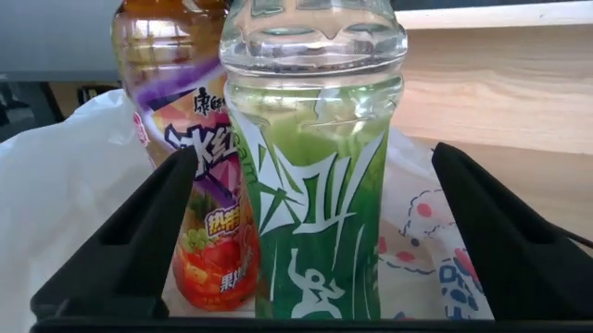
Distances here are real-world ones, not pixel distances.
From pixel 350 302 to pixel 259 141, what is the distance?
83mm

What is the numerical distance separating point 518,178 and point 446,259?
241mm

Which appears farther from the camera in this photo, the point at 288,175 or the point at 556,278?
the point at 288,175

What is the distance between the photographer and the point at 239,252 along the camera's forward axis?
0.199m

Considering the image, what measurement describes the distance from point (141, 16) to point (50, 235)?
0.127 metres

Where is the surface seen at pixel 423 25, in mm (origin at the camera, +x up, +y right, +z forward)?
(140, 127, 298)

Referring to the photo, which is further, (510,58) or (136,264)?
(510,58)

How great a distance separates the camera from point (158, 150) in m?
0.160

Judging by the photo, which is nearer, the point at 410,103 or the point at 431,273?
the point at 431,273

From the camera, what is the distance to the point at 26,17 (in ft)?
1.604

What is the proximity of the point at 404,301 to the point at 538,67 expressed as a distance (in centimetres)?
36.4

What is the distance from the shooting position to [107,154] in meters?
0.194

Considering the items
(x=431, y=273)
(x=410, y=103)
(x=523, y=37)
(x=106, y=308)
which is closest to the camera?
(x=106, y=308)

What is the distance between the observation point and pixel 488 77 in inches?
16.05

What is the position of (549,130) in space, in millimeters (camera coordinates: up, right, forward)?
(48, 345, 408)

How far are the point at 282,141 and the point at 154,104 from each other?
0.274 feet

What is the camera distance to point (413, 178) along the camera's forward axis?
0.251 metres

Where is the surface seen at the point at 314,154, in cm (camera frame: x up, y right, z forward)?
(0.4, 0.6, 9.9)

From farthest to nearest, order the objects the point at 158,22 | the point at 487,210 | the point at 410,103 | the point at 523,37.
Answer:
1. the point at 410,103
2. the point at 523,37
3. the point at 158,22
4. the point at 487,210

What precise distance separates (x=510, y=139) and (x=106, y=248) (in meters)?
0.505

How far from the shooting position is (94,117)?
18.9 cm

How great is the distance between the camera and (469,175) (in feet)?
0.348

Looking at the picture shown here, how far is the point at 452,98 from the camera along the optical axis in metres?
0.436
